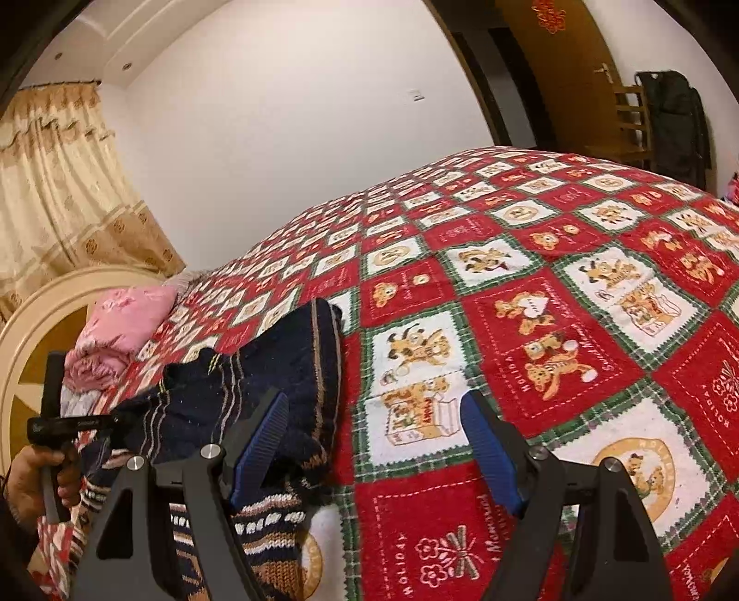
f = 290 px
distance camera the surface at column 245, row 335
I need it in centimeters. 41.6cm
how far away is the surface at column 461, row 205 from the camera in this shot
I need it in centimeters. 44.2cm
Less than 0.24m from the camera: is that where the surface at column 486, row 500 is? yes
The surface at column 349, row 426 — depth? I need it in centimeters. 18.4cm
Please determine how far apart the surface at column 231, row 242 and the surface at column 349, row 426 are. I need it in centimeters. 201.4cm
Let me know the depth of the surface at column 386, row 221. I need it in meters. 0.545m
